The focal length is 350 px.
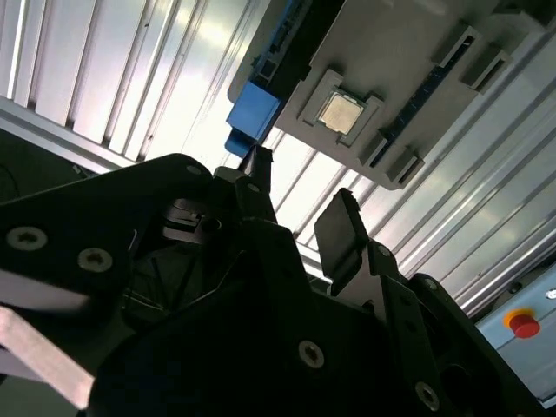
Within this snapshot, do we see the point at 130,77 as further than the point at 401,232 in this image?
No

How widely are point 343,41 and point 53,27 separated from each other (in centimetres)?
26.7

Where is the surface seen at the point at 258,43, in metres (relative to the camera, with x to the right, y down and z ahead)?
(-0.017, -0.148, 0.310)

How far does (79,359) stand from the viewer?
0.06m

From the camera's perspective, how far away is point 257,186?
118 millimetres

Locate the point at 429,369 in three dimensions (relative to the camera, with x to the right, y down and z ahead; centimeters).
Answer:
(3.4, 3.6, 7.6)

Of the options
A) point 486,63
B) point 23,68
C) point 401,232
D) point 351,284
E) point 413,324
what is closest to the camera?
point 413,324

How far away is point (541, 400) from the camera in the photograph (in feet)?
1.71

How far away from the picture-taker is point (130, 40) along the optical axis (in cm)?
31.9

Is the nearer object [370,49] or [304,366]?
[304,366]

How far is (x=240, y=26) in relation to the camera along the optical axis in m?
0.31

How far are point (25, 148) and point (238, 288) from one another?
60.44 inches

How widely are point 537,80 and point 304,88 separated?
8.63 inches

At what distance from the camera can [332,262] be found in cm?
13.2

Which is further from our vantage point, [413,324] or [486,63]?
[486,63]

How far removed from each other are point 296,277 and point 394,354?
2.8 cm

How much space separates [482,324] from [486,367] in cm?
41.4

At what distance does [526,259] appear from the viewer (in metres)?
0.42

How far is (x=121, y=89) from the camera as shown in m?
0.34

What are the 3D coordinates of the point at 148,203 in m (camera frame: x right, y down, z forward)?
(-0.033, -0.001, 0.089)

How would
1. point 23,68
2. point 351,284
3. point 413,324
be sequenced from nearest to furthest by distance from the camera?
point 413,324 < point 351,284 < point 23,68

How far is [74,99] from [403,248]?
0.41 metres

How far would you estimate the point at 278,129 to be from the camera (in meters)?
0.35
